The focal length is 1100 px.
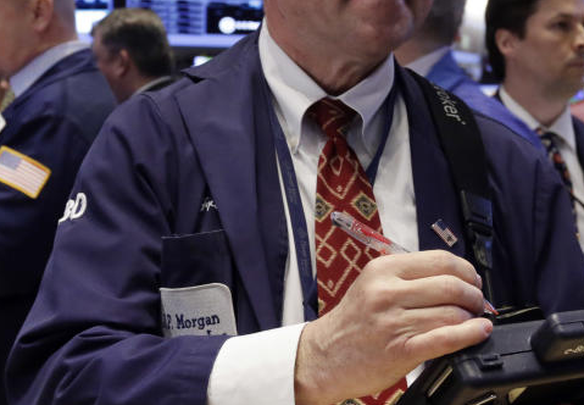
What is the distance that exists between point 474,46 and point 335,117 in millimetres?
5647

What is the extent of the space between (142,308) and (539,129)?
5.93ft

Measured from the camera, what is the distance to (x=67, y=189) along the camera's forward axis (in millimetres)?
2583

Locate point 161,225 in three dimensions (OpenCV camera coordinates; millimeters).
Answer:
(-160, 28, 1336)

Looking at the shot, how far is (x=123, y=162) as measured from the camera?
137 cm

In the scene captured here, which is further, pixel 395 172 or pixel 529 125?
pixel 529 125

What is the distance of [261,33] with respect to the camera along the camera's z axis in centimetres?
160

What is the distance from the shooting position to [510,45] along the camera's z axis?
3004mm

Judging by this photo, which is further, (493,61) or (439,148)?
(493,61)

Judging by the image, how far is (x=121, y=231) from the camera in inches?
51.8

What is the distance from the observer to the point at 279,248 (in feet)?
4.43

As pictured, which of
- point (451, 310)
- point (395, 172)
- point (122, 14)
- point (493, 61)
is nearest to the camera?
point (451, 310)

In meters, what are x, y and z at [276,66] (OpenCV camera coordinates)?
(-0.02, -0.19, 1.53)

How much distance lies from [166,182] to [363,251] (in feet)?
0.88

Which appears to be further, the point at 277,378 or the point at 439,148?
the point at 439,148

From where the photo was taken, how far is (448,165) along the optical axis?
1.48 metres

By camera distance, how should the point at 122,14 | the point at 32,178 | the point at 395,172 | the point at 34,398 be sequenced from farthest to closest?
the point at 122,14, the point at 32,178, the point at 395,172, the point at 34,398

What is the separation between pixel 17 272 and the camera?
2535mm

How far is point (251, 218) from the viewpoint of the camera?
1327mm

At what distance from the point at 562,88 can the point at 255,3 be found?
14.7 feet

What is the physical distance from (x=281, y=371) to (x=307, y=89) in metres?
0.50

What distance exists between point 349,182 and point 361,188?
0.06ft

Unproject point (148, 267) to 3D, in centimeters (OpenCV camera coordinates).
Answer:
(-17, 8, 131)
